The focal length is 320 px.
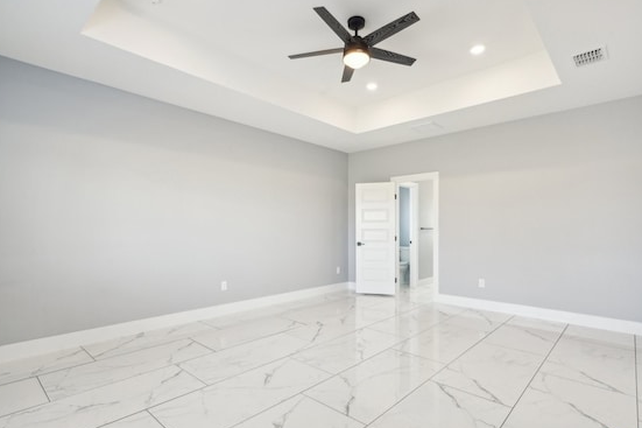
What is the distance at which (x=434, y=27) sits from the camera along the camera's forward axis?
302 centimetres

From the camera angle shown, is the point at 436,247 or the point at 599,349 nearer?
the point at 599,349

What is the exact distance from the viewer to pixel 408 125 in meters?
4.72

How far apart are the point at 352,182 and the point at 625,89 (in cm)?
419

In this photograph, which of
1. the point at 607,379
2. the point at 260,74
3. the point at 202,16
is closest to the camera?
the point at 607,379

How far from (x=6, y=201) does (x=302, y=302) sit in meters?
3.70

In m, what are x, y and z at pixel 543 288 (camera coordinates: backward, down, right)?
(-4.09, 1.01, 3.01)

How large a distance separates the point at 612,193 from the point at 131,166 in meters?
5.70

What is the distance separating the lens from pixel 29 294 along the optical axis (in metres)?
3.18

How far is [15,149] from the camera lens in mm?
3164

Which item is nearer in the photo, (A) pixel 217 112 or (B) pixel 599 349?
(B) pixel 599 349

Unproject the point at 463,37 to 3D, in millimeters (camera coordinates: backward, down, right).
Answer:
(-3177, -1765, 1438)

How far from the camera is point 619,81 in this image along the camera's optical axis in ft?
10.5

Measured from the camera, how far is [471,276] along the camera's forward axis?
15.7 ft

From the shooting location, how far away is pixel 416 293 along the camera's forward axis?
231 inches

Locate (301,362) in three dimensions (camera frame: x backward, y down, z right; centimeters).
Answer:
(-291, 137, -18)

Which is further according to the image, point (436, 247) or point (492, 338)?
point (436, 247)

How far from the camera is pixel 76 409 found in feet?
7.30

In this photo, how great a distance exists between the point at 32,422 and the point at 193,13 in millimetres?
3354

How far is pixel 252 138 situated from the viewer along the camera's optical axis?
4.97 m

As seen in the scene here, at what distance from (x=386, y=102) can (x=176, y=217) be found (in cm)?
338

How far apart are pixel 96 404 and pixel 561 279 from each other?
504 cm

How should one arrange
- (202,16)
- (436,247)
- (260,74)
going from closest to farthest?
(202,16), (260,74), (436,247)
